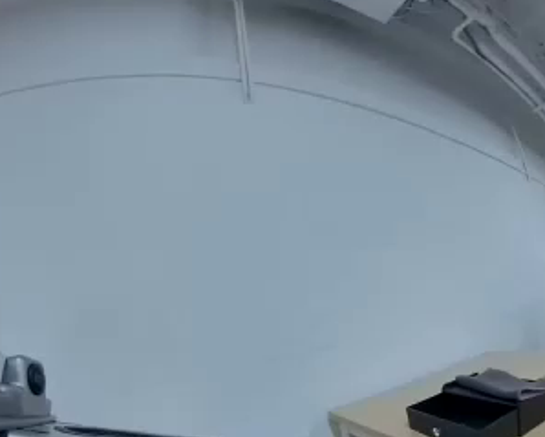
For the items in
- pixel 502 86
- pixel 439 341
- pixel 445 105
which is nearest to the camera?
pixel 439 341

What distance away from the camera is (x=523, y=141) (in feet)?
7.06

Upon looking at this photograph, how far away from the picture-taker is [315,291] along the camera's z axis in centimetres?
94.0

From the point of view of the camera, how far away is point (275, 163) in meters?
1.12

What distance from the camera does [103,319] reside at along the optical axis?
75.1cm

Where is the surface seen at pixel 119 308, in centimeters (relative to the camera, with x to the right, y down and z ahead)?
(-46.4, 23.6, 77.6)

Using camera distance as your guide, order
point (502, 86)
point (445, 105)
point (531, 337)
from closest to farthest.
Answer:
point (531, 337)
point (445, 105)
point (502, 86)

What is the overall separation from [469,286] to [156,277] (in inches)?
55.26

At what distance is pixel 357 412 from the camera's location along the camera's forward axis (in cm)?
66.9

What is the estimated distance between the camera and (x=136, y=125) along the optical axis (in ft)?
3.44

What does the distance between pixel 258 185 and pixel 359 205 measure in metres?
0.42

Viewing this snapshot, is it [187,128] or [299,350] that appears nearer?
[299,350]

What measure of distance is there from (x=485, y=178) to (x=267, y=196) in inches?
61.27

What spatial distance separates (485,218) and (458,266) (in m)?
0.51

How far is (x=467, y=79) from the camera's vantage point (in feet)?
7.08

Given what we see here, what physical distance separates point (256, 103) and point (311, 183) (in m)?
0.43

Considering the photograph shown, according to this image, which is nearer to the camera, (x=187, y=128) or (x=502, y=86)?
(x=187, y=128)

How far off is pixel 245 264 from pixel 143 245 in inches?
12.93

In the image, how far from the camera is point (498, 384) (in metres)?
0.38

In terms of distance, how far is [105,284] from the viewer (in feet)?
2.61

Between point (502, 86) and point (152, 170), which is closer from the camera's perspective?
point (152, 170)

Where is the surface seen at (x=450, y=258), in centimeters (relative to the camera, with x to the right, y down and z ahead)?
(88.1, 15.7, 119.5)

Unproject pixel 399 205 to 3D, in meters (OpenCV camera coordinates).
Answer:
(0.580, -0.083, 1.226)
